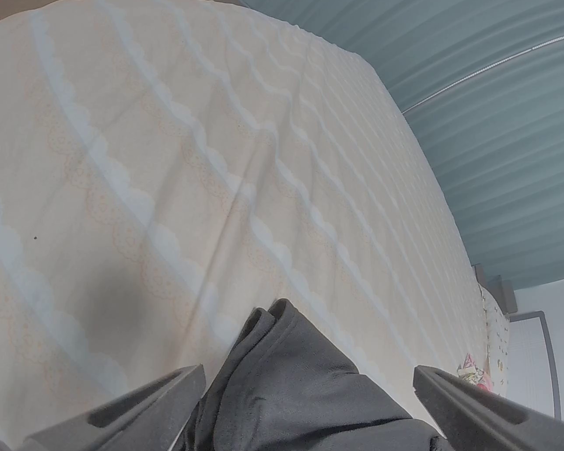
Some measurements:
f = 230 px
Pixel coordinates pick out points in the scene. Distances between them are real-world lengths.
What distance separates the spot at (260, 403) from the spot at (364, 365)? Approx. 5.6 inches
If I'm looking through this camera, how far away is the spot at (364, 365)? Approx. 8.3 inches
Compare the depth of the spot at (470, 195) and the spot at (422, 191); which is closer to the camera? The spot at (422, 191)
Tell me which of the spot at (481, 97) and the spot at (255, 318) is more distant from the lens. The spot at (481, 97)
